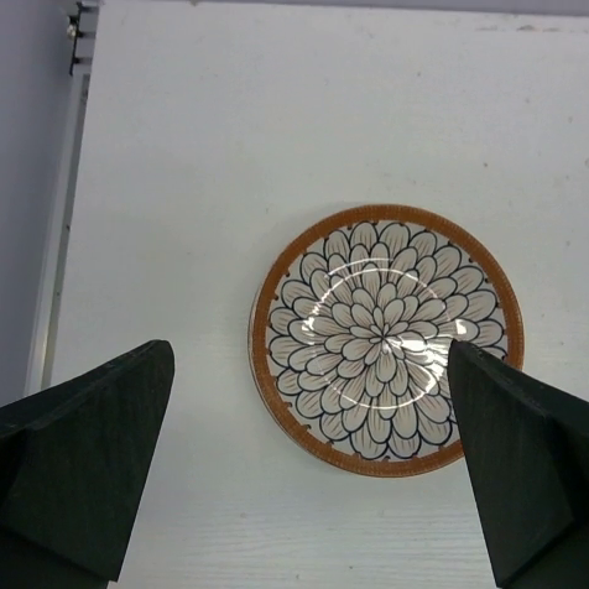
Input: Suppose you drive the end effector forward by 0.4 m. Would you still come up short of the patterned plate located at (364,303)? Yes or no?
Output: No.
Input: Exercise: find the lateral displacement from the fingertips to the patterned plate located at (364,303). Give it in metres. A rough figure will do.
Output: 0.04 to the right
